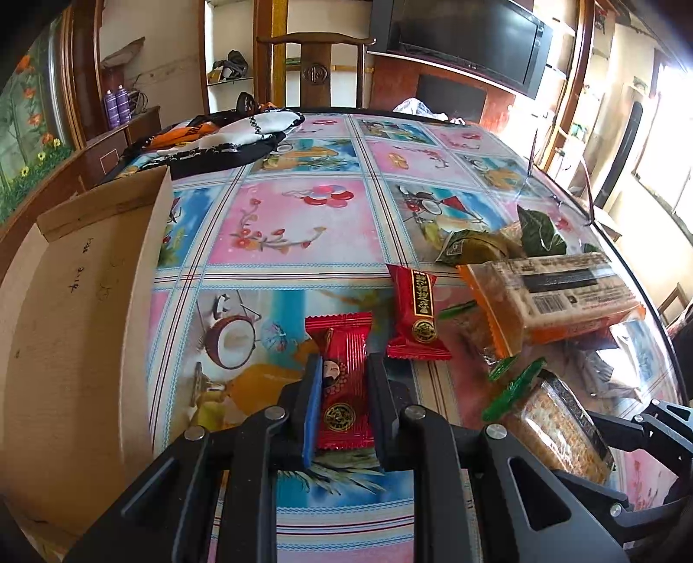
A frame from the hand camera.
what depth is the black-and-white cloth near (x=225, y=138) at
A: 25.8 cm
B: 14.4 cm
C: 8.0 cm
A: 25.8 cm
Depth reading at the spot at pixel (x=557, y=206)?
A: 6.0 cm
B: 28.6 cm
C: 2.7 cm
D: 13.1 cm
B: 28.6 cm
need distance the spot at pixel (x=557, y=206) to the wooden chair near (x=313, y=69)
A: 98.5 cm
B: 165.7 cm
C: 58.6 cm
A: 98.5 cm
